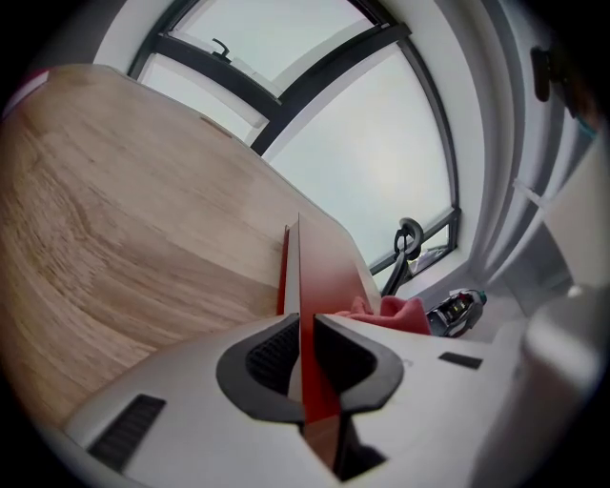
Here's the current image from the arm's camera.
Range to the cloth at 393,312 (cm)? 12.1 centimetres
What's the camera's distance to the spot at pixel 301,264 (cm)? 15.5 centimetres
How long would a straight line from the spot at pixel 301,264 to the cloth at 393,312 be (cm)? 10.7 centimetres
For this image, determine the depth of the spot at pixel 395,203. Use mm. 1076 millimetres
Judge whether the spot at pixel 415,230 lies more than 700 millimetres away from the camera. No
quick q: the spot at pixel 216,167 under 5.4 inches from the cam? No
